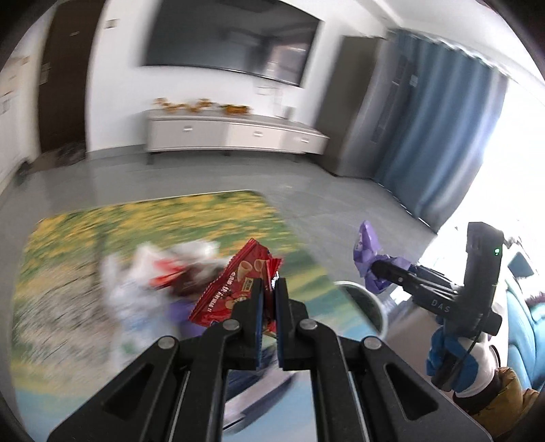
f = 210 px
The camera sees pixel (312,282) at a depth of 348 mm.
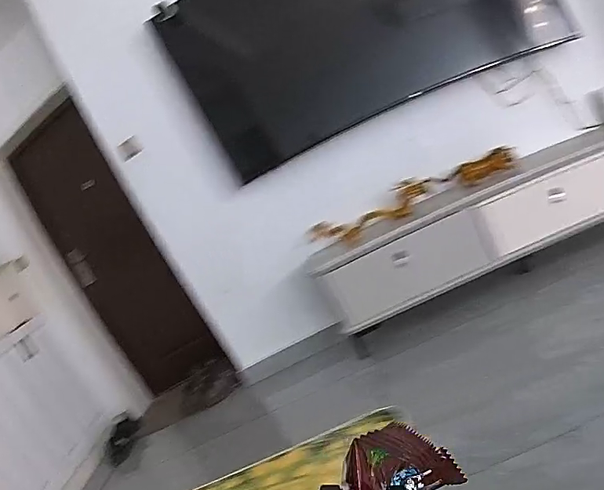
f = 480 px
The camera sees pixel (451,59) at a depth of 1795 mm.
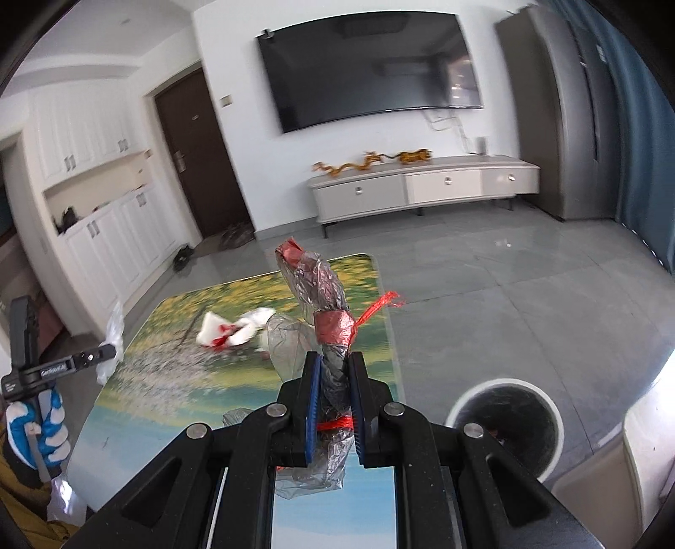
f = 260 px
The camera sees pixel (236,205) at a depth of 2549 mm.
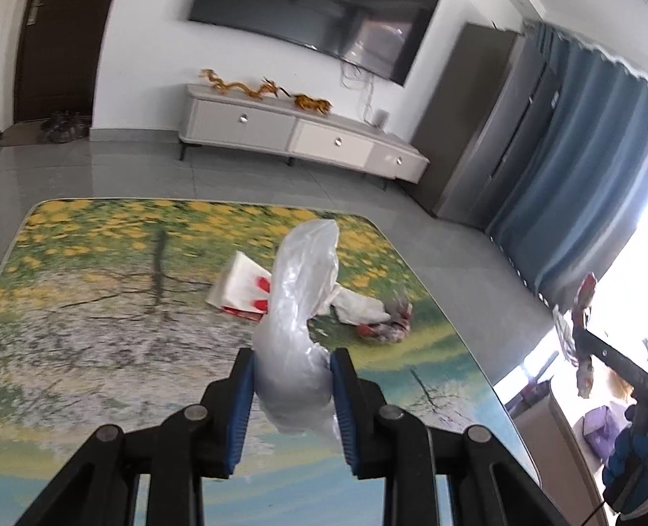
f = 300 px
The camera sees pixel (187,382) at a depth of 216 mm.
